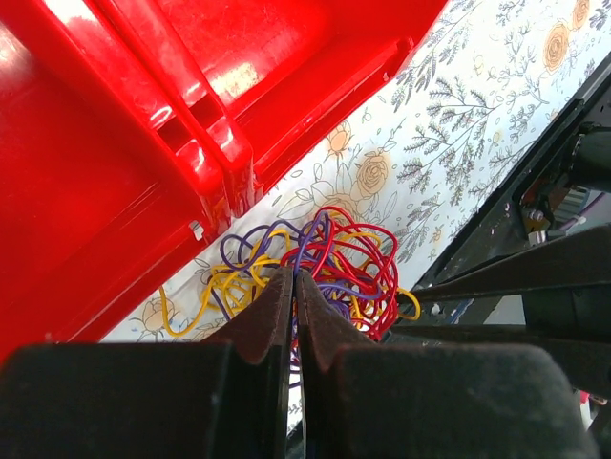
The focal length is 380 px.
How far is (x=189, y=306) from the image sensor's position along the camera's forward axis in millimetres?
201

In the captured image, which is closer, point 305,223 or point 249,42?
point 249,42

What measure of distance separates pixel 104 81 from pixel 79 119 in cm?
7.5

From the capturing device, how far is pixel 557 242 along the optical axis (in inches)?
6.07

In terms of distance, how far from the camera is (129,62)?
0.084 metres

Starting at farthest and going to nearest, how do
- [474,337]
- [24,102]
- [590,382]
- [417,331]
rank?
[417,331]
[474,337]
[24,102]
[590,382]

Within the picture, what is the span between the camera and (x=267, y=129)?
0.156 meters

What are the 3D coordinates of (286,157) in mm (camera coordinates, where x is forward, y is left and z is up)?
(164, 5, 33)

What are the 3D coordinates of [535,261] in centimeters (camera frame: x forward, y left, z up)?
(16.2, -10.4, -1.2)

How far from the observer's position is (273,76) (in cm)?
18.4

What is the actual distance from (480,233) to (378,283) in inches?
7.31

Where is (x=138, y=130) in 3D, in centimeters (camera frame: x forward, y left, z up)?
(9.3, 4.0, 2.6)

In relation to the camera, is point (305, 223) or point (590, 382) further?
point (305, 223)

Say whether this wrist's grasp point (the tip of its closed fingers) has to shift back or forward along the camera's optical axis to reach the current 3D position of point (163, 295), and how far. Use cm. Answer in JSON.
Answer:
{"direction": "forward", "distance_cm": 4.1}

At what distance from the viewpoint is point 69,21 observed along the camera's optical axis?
0.249 feet

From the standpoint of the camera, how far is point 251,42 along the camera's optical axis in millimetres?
174

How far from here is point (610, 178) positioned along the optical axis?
0.350 meters

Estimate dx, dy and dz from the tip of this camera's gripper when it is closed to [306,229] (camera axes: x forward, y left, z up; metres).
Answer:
(0.079, -0.007, 0.020)

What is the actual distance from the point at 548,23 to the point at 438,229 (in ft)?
0.617

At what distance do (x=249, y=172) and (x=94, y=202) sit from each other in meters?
0.081

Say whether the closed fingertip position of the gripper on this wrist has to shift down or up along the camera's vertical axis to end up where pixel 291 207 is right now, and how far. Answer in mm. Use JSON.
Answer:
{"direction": "up", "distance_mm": 33}

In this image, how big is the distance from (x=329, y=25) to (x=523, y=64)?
0.199 m

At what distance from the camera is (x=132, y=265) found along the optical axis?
0.134 m

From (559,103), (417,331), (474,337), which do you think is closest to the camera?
(474,337)

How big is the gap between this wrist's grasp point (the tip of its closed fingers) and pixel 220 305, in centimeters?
7.7

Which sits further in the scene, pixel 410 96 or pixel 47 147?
pixel 410 96

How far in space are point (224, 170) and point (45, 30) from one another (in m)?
0.050
